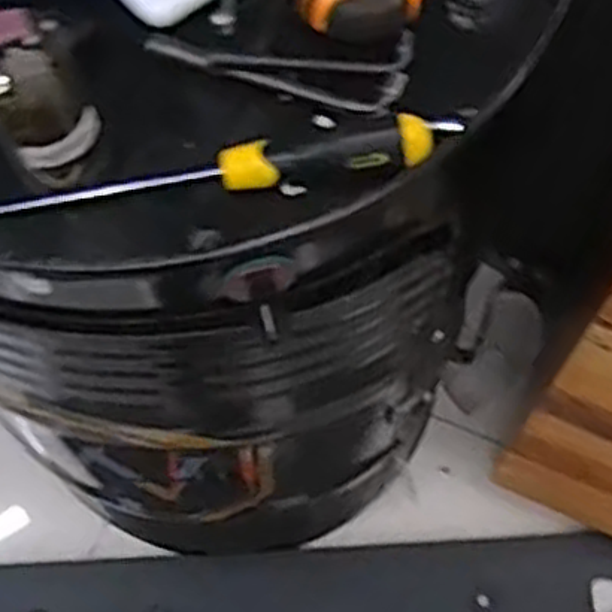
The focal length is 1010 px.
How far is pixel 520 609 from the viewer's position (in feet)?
4.24

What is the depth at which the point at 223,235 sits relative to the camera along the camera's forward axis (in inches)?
21.85

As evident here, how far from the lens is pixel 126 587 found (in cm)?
133.5

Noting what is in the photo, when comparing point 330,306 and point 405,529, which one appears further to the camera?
point 405,529

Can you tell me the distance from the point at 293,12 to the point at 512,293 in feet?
3.00

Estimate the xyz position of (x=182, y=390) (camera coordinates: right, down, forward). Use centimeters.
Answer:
(-9.0, 6.2, 74.6)

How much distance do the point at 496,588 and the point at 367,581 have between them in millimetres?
171

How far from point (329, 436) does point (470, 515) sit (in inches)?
15.14

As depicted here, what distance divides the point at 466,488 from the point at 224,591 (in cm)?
36.0

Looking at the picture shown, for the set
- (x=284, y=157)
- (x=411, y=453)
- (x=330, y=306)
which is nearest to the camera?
(x=284, y=157)

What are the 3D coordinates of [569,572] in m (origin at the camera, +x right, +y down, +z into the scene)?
(0.348, 0.352, 1.302)

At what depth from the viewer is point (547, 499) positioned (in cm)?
127.0

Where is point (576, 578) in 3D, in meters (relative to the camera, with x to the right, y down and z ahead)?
(0.356, 0.359, 1.297)

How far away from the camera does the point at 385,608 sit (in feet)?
4.29

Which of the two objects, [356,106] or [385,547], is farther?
[385,547]

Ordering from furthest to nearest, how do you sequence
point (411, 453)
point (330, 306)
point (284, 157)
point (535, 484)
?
point (411, 453), point (535, 484), point (330, 306), point (284, 157)

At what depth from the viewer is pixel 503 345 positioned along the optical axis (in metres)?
1.42

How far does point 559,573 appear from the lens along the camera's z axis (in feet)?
4.29

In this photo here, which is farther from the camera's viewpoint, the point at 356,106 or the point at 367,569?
the point at 367,569

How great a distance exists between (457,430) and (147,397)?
74.6 centimetres

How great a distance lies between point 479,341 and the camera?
143.7cm

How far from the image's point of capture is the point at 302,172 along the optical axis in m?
0.55

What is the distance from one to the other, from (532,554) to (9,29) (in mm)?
1041
